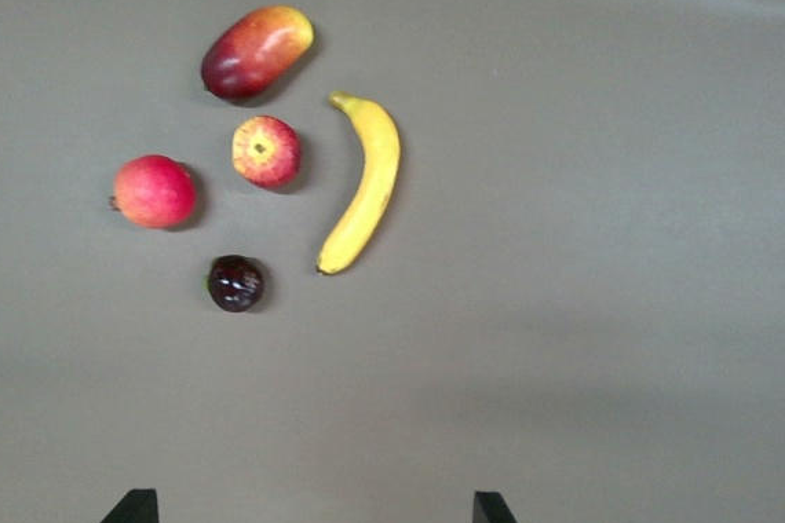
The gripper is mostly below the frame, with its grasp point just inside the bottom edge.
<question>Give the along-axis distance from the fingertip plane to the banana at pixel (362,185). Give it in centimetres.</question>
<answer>40.1 centimetres.</answer>
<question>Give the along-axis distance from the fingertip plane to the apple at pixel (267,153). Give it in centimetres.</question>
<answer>37.3 centimetres.</answer>
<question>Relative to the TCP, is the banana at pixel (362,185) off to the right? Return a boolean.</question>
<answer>True</answer>
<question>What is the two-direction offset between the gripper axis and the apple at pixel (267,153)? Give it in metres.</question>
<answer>0.069 metres left, 0.190 metres up.</answer>
